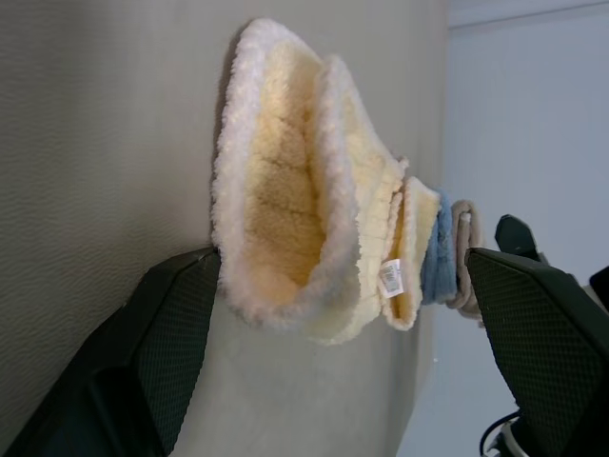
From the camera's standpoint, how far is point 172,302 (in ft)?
0.236

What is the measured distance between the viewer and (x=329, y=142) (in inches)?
4.27

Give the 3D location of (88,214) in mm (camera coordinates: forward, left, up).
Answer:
(73, 42, 3)

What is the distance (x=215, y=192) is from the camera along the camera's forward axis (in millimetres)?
102

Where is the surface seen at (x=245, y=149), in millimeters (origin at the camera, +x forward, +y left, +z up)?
(105, 16, 23)

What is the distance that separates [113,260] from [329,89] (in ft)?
0.260

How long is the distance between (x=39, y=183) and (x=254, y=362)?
0.286ft

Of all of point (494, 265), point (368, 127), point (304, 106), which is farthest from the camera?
point (368, 127)

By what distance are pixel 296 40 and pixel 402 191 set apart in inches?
5.25

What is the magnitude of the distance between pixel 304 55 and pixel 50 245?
0.306ft

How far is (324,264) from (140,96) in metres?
0.059

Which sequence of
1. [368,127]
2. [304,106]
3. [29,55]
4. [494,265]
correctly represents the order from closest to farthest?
1. [29,55]
2. [494,265]
3. [304,106]
4. [368,127]

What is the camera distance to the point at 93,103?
0.073 metres

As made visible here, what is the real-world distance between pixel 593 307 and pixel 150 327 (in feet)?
0.252

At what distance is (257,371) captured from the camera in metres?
0.130

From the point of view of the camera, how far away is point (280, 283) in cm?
11.0

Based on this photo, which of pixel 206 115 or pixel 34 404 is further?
pixel 206 115

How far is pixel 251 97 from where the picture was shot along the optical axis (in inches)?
4.16

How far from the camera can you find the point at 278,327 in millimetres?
99

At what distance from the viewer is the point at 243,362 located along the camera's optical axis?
119 mm

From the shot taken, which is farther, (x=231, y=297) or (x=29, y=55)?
(x=231, y=297)

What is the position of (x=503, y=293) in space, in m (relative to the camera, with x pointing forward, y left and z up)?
(0.083, -0.045, -0.014)

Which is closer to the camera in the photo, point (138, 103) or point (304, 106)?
point (138, 103)
